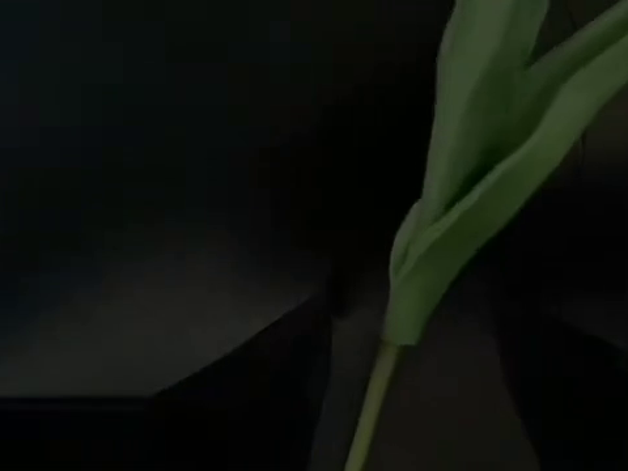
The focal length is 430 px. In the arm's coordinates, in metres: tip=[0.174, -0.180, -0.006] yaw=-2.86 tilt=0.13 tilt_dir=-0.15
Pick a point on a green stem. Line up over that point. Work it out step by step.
Green stem: pixel (390, 351)
Spot straight below the gripper: (419, 309)
Gap right in the image ≈ -0.007 m
Gap up in the image ≈ -0.013 m
Image right, in the arm's axes = (cos(yaw), sin(yaw)) = (cos(-2.86), sin(-2.86)) = (-0.961, -0.278)
Image up, in the arm's axes = (-sin(yaw), cos(yaw)) = (0.278, -0.961)
Move = gap right · image right + gap up · image up = -0.007 · (-0.961, -0.278) + (-0.013) · (0.278, -0.961) = (0.003, 0.014) m
Goal = tip + move = (0.174, -0.180) + (0.003, 0.014) = (0.177, -0.166) m
Length of the move = √(0.003² + 0.014²) = 0.014 m
Lined up before moving (within 0.02 m)? 0.014 < 0.02, so yes
